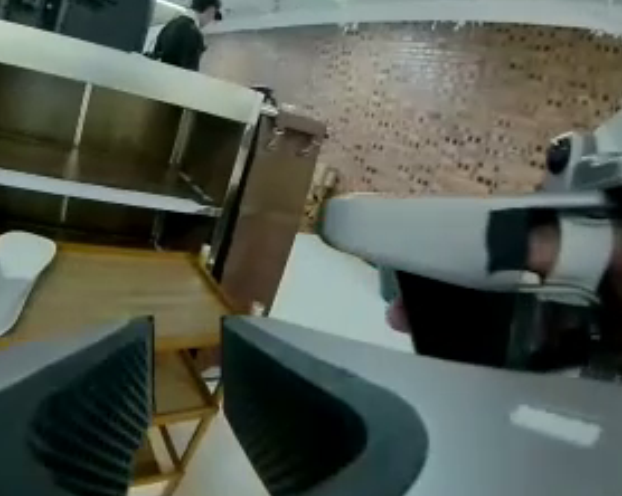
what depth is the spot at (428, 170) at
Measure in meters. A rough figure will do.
2.83m
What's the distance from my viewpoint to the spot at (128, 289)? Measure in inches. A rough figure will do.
24in
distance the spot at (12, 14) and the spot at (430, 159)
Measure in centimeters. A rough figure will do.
291cm
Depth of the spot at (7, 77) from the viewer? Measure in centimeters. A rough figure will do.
62cm
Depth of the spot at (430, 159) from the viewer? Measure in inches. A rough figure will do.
111in
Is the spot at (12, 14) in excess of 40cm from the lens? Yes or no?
Yes
